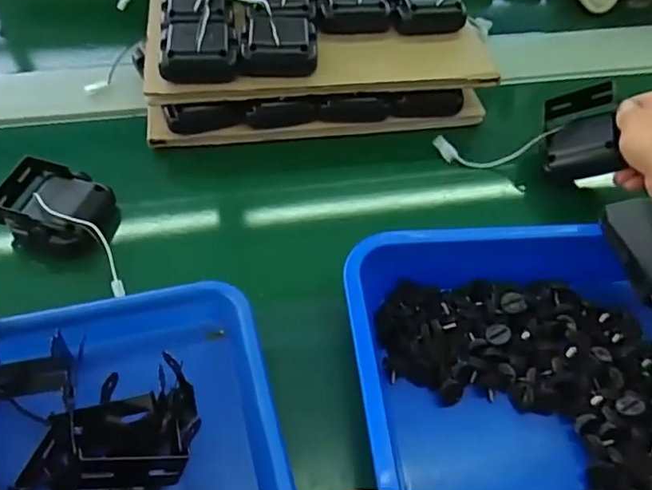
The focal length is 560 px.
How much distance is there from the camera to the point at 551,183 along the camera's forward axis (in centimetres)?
58.7

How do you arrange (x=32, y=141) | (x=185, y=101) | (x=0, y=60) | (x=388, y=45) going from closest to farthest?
(x=185, y=101)
(x=388, y=45)
(x=32, y=141)
(x=0, y=60)

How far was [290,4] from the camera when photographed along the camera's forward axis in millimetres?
550

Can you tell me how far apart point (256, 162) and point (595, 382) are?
36.8cm

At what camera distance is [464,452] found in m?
0.37

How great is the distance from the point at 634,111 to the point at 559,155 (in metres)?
0.07

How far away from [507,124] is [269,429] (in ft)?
2.32

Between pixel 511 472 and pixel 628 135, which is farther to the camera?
pixel 628 135

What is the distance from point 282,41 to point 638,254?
33.2 centimetres

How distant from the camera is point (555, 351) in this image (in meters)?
0.40

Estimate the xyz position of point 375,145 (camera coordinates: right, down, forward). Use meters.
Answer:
(0.051, -0.105, 0.594)

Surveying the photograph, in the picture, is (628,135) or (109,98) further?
(109,98)

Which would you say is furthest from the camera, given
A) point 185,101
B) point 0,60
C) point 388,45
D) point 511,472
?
point 0,60

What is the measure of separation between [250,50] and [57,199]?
217mm

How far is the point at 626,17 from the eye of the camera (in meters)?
0.79

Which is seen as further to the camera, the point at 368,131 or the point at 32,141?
the point at 32,141

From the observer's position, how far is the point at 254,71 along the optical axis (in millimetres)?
510

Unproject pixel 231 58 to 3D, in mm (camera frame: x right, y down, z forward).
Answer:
(-86, -168, 499)

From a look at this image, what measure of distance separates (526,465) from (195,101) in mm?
396

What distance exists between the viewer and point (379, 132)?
57.7 cm

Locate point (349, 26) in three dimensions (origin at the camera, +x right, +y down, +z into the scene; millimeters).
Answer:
(23, -223, 573)

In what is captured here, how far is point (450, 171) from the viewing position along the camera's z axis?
600mm

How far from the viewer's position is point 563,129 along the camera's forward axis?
532mm
